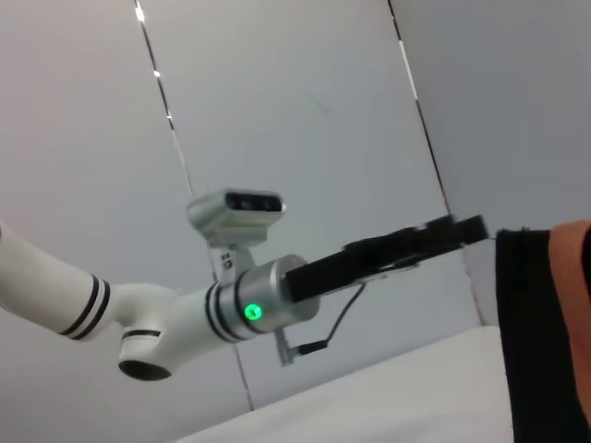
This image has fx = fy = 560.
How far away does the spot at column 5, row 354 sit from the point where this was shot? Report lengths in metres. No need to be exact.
I'd say 0.76 m.

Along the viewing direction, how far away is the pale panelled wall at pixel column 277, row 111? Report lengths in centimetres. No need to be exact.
That's 87 cm.

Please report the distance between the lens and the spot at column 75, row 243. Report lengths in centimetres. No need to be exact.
79 cm, roughly.

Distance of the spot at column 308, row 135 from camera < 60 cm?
Nope.

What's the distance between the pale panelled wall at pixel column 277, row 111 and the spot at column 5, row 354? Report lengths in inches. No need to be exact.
20 in

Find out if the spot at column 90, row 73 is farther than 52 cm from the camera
Yep.

